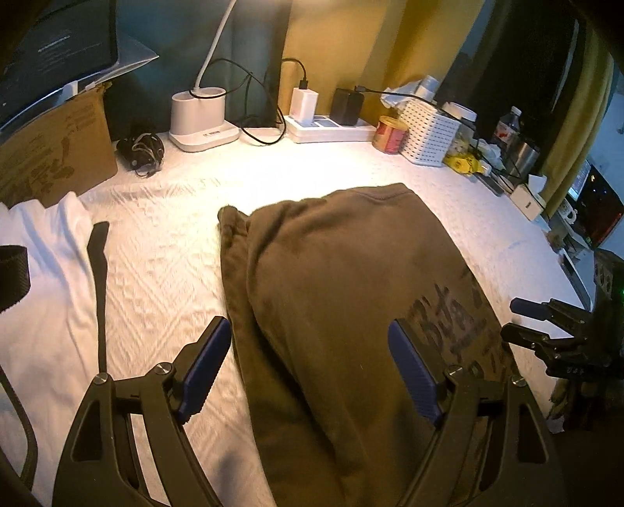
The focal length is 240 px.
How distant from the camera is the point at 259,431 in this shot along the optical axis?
0.114 metres

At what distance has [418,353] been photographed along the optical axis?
8.1 centimetres

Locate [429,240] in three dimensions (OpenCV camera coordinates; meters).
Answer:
(0.126, -0.018, 0.231)

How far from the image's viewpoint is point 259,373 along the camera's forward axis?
134 mm

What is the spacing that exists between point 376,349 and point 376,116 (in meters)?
0.470

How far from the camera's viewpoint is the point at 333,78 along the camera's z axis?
331mm

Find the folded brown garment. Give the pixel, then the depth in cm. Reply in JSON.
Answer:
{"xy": [332, 296], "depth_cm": 17.2}

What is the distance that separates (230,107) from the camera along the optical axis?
1.094 ft

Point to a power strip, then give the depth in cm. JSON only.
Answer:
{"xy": [332, 131], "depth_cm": 36.6}

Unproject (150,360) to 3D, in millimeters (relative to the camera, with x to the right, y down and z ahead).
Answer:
(-110, 71, 127)

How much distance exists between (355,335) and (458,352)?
0.099m

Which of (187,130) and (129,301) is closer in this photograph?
(129,301)

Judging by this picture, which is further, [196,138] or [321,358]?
[196,138]

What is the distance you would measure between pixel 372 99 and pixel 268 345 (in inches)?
19.01

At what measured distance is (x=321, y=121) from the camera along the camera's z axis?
377 mm

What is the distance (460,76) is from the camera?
0.585m

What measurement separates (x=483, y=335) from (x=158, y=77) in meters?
0.523

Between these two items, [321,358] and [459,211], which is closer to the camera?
[321,358]

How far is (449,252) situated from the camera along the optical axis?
22.4cm
